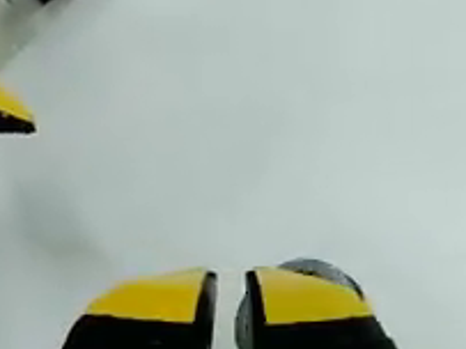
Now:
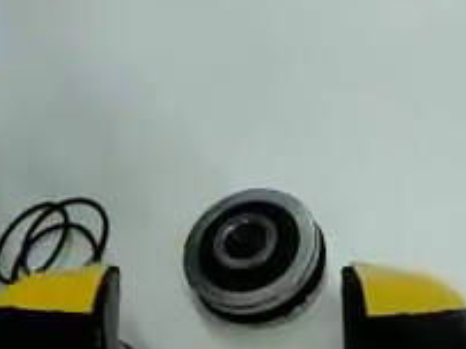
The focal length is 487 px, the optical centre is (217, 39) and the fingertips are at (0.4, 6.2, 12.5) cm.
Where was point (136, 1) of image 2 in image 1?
[140, 80]
